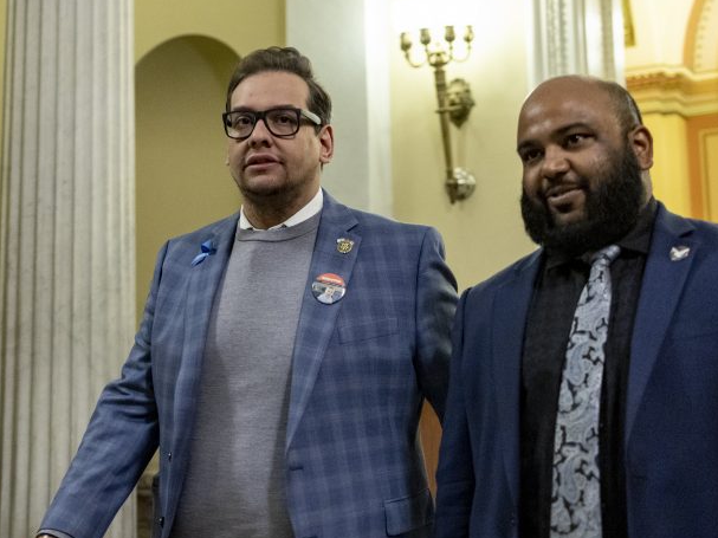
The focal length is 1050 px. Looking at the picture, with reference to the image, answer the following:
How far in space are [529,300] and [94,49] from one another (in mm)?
2535

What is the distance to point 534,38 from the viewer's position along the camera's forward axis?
5382mm

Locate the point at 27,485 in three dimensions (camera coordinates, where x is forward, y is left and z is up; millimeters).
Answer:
(3380, 1076, -703)

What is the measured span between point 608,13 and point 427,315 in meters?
4.42

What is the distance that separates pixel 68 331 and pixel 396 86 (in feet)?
9.65

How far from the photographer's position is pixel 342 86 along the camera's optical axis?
5.74 metres

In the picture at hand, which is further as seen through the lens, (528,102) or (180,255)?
(180,255)

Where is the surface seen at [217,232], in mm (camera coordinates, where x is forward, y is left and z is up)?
(1877, 255, 66)

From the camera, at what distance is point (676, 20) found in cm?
933

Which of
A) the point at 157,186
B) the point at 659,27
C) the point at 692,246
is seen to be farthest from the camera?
the point at 659,27

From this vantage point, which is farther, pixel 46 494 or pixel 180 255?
pixel 46 494

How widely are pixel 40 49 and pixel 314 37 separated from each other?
2.44 metres

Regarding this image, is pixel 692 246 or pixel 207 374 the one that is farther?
pixel 207 374

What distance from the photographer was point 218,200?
21.5ft

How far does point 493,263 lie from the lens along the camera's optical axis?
5497 mm

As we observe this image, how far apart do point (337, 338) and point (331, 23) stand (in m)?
4.40

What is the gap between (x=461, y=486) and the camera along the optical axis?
1.58 meters

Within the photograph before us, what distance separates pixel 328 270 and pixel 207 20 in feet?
15.5

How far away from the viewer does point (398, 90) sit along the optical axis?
5856 millimetres

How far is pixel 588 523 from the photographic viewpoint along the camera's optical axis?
136 centimetres

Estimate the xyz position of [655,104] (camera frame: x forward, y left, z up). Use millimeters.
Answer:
(9375, -2637, 1461)

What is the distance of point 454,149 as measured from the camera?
220 inches

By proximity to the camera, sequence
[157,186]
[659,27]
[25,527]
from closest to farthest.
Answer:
[25,527] → [157,186] → [659,27]
